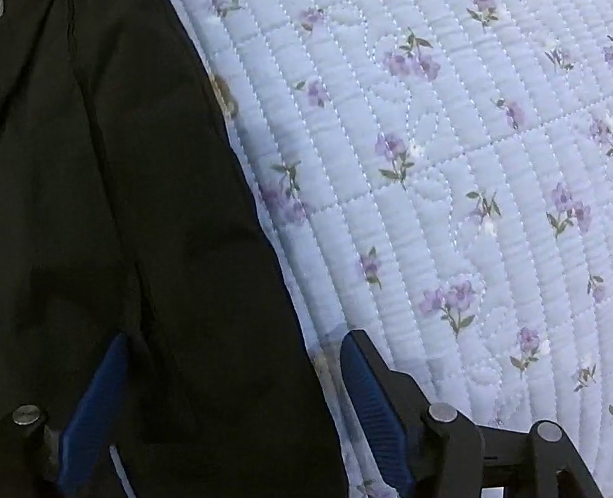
What's the camera's distance to pixel (332,121)? Answer in a sentence.

It's 6.3 in away.

What's the camera's distance to pixel (150,260)? Answer in a sentence.

It's 5.6 in away.

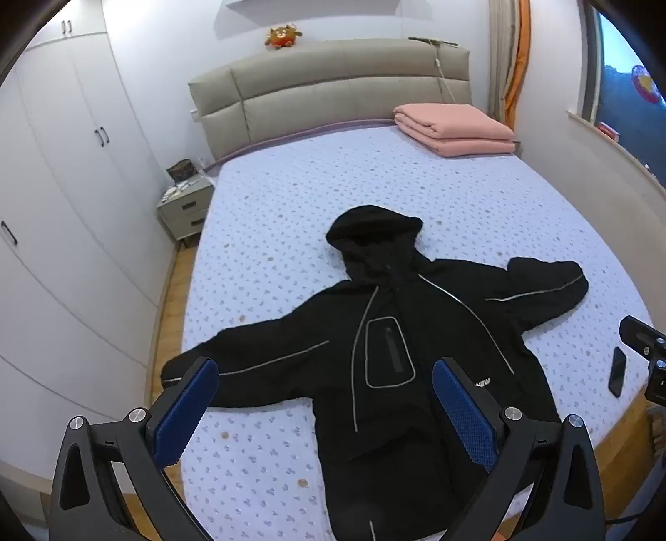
What's the camera's distance to pixel (273,131)? Answer in a sentence.

It's 53.4 in away.

What's the camera's distance to pixel (383,118)? Answer in a sentence.

It's 54.8 in away.

